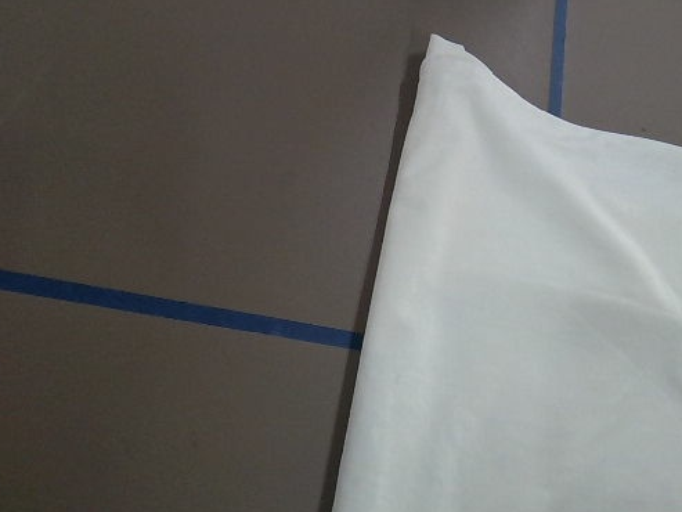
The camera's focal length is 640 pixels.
- How far is the spot at [509, 130] from where the picture was taken (cm)? Tell me briefly.
- Approximately 42.7cm.
- Camera distance of the spot at [526, 453] (cm)? Tell me briefly.
- 38.0cm from the camera.
- i need the depth for the spot at [159, 105]
In cm, please. Tell me briefly.
- Looks like 37.4cm.
- Is the distance from the camera to the spot at [22, 296] greater than the distance to the spot at [371, 69]?
- No
